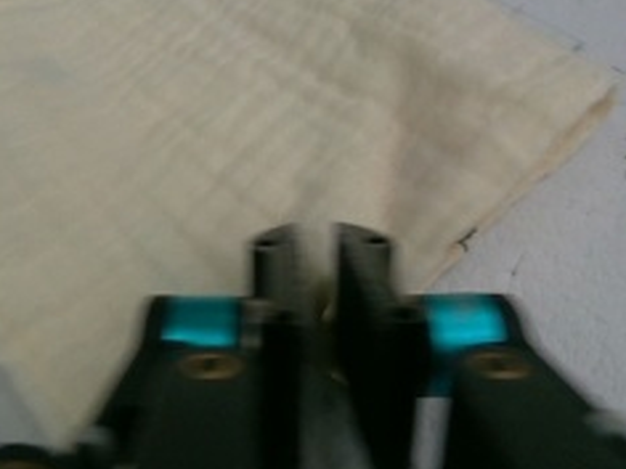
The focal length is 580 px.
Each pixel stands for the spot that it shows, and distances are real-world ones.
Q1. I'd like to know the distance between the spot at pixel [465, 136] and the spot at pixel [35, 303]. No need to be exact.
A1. 4 inches

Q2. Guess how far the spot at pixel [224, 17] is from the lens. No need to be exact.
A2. 6 inches

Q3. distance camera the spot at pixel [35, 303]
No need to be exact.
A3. 4 inches

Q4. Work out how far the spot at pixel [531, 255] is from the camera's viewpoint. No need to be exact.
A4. 5 inches

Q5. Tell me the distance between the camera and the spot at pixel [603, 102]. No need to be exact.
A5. 6 inches

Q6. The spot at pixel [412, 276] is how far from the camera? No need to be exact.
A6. 4 inches

